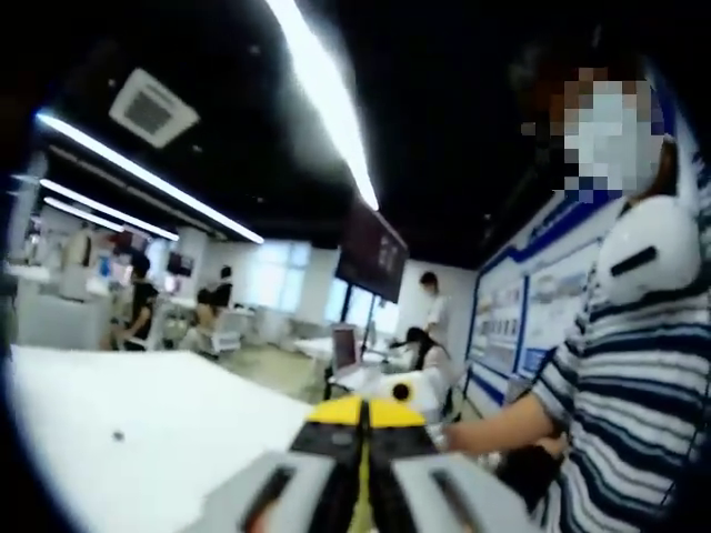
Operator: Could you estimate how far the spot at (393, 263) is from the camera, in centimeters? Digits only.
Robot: 118.7
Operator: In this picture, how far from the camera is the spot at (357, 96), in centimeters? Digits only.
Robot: 141.4
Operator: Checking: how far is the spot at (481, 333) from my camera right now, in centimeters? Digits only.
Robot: 326.1
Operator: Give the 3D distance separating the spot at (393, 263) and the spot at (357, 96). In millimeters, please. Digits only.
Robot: 1484
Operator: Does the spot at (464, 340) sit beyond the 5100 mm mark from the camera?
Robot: No.
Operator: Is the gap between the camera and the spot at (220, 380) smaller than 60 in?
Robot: Yes.
